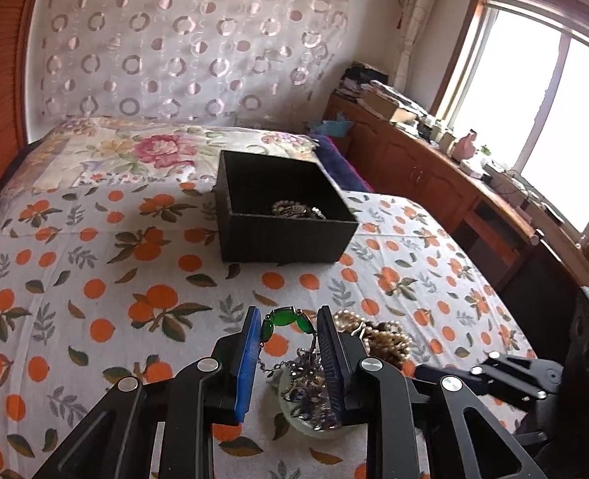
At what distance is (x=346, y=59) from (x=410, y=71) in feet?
1.77

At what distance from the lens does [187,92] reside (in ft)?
5.32

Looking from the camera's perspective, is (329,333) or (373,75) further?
(373,75)

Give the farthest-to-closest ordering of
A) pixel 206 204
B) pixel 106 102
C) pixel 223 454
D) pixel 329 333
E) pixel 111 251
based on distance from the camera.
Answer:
pixel 106 102
pixel 206 204
pixel 111 251
pixel 223 454
pixel 329 333

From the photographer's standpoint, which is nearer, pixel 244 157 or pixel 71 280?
pixel 71 280

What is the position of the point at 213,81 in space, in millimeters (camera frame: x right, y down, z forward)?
(-580, -1161, 1642)

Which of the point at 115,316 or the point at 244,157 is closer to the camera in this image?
the point at 115,316

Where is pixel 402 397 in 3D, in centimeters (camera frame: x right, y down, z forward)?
(3.0, 4.4, 6.1)

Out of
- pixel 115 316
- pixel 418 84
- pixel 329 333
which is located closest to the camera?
pixel 329 333

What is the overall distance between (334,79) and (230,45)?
912 millimetres

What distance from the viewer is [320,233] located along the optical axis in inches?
9.80

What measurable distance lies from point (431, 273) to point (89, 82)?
7.081 feet

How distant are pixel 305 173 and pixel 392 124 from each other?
5.045ft

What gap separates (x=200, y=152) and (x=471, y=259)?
1680 millimetres

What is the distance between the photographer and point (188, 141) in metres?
1.02

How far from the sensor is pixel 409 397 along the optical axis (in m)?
0.06

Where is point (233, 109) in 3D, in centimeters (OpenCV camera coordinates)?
(-47.2, -101.1, 186.8)

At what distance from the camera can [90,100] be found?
1.28 metres

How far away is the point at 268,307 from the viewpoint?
0.722ft

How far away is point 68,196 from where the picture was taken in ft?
0.78

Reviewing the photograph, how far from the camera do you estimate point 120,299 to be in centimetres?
17.8

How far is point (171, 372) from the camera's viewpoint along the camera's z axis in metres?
0.15

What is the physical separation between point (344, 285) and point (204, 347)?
0.498ft
